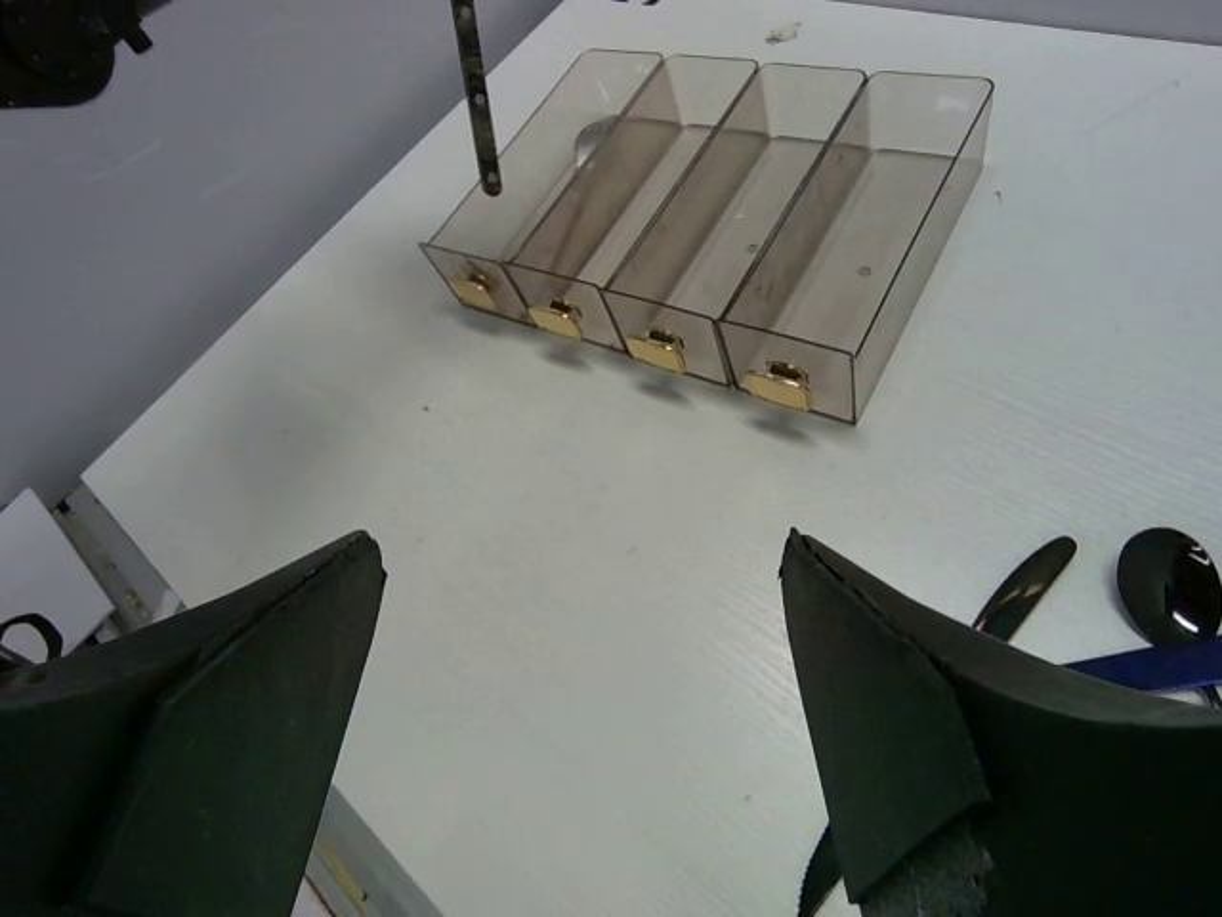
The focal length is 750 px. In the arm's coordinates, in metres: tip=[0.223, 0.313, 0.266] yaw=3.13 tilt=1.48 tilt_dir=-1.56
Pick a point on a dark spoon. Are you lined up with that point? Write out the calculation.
Dark spoon: at (1169, 583)
Going straight down, the gripper lands at: (758, 790)
Error right in the picture ≈ 0.188 m
Error up in the picture ≈ 0.069 m
Picture right, in the arm's axes = (cos(yaw), sin(yaw)) = (cos(3.13), sin(3.13)) = (-1.000, 0.012)
Picture up, in the arm's axes = (-sin(yaw), cos(yaw)) = (-0.012, -1.000)
Move = error right * picture right + error up * picture up = 0.188 * (-1.000, 0.012) + 0.069 * (-0.012, -1.000) = (-0.189, -0.067) m
Target = tip + move = (0.223, 0.313) + (-0.189, -0.067) = (0.034, 0.246) m
Distance to move = sqrt((-0.189)^2 + (-0.067)^2) = 0.201 m
Lined up (within 0.02 m)? 0.201 >= 0.02, so no
